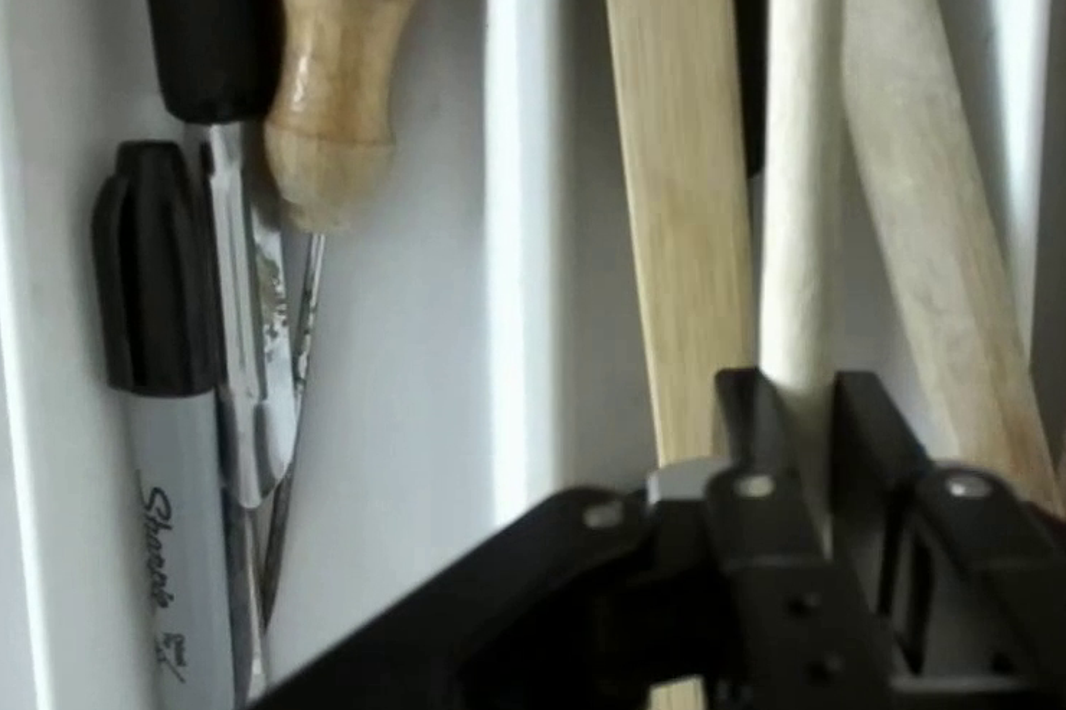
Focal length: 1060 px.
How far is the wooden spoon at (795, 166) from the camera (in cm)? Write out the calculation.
Real size ≈ 1.2 cm
Opposite edges: (764, 166), (839, 167)
Size in pixels = √((839 - 764)² + (167 - 166)²) = 75 px
Distance from the camera = focal length · real size / size in pixels = 1060 · 1.2 / 75 = 17.0 cm
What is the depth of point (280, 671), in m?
0.251
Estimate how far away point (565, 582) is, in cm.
10.8
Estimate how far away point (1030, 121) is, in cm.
20.1
